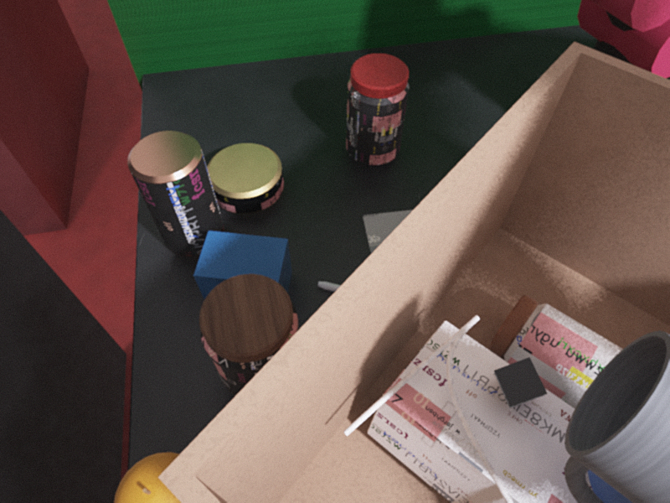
The picture puts the box at pixel 497,427 at a depth of 35.2 cm.
The picture puts the spot at 661,390 at a depth of 19.3 cm.
The picture puts the can at pixel 246,178 at a depth of 54.5 cm.
The picture puts the block at pixel 520,382 at a depth of 34.2 cm.
The picture puts the spot at 487,374 at a depth of 38.0 cm.
The picture puts the spot at 517,313 at a depth of 41.6 cm.
Given the spot at 272,376 and the spot at 337,494, the farther one from the lens is the spot at 337,494.
Between the spot at 494,201 and the spot at 628,500, the lens is nearest to the spot at 628,500.
